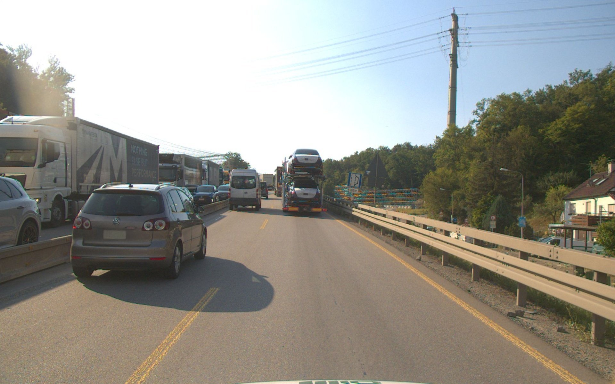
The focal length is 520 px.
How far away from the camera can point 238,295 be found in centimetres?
757

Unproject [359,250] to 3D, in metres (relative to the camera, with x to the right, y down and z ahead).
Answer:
(1.23, 1.55, 13.59)

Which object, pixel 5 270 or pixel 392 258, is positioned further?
pixel 392 258

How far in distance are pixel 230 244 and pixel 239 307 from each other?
312 inches

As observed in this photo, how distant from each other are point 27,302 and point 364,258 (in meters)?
7.20

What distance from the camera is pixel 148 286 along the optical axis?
26.4 ft

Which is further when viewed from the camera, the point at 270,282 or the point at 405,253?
the point at 405,253

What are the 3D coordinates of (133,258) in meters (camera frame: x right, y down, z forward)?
(-2.61, 0.97, 7.54)

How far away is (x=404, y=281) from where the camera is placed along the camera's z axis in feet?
29.6

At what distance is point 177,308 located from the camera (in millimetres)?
6637

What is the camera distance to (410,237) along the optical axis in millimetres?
15634

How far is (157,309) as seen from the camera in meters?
6.66

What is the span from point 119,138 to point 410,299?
71.2 feet

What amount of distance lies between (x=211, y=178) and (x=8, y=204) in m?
48.0

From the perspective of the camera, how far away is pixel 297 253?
12650mm

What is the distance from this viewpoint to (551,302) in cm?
771

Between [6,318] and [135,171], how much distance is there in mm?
23054

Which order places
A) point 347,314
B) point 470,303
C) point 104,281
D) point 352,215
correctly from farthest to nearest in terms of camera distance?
1. point 352,215
2. point 104,281
3. point 470,303
4. point 347,314

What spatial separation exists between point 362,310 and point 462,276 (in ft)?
12.8

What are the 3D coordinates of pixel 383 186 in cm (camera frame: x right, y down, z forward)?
(322, -11, 2360)

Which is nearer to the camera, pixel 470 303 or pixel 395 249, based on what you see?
pixel 470 303

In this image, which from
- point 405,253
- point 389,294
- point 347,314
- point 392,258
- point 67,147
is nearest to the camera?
point 347,314

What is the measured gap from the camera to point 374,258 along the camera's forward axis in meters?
12.1
